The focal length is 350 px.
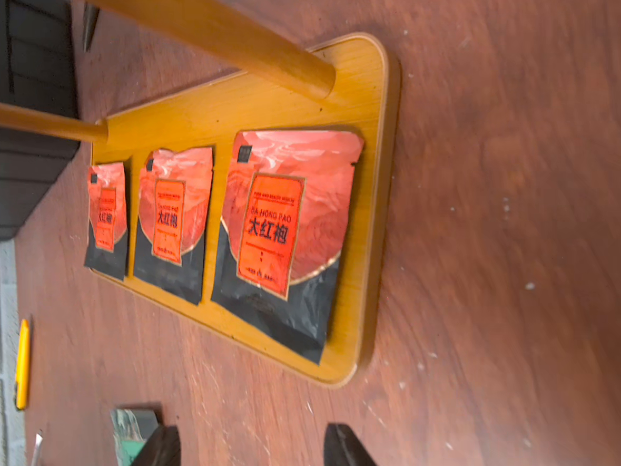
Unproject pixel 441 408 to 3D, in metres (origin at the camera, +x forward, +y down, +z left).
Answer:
(0.135, 0.059, -0.045)

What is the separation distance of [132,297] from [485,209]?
0.840 ft

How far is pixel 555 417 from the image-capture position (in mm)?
117

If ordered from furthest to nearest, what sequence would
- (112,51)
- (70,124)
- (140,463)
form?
(112,51), (70,124), (140,463)

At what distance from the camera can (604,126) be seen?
0.113m

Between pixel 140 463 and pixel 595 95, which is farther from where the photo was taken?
pixel 595 95

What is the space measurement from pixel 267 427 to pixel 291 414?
2.0 centimetres

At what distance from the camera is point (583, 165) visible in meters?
0.115

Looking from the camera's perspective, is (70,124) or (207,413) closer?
(207,413)

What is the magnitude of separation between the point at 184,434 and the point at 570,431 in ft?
0.686

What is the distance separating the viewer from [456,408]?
132 millimetres

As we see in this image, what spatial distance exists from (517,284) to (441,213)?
0.102 ft

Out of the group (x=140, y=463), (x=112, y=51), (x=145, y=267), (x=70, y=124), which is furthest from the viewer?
(x=112, y=51)

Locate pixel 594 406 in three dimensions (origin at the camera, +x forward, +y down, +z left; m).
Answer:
(0.113, 0.046, -0.078)

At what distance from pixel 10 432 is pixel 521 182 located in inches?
31.70

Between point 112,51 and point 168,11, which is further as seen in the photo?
point 112,51

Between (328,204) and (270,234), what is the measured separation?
0.033 m

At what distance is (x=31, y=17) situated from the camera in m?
0.341

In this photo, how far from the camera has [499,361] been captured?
12.6 centimetres

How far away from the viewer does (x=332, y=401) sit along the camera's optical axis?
16.1 cm

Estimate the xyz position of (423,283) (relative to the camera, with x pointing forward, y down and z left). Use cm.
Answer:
(14.0, 1.8, -4.0)

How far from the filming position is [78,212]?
0.358 metres

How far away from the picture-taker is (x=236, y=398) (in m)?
0.197
